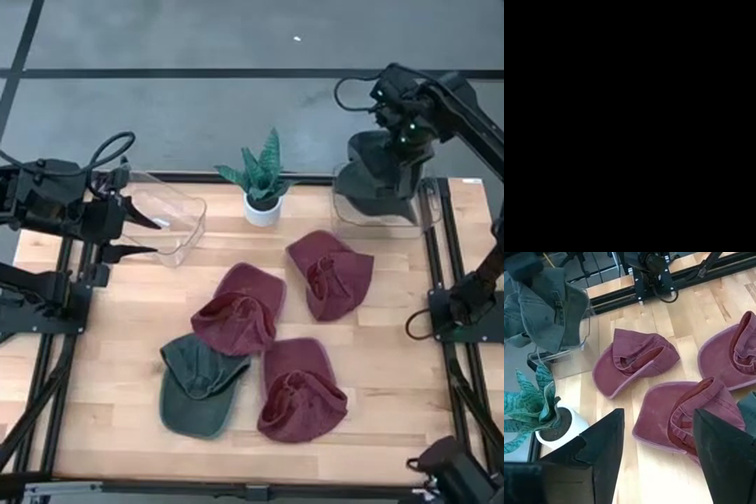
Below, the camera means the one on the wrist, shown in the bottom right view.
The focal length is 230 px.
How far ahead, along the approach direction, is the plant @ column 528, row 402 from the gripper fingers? The plant @ column 528, row 402: 28.9 centimeters.
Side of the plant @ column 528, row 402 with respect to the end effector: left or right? Left, no doubt.
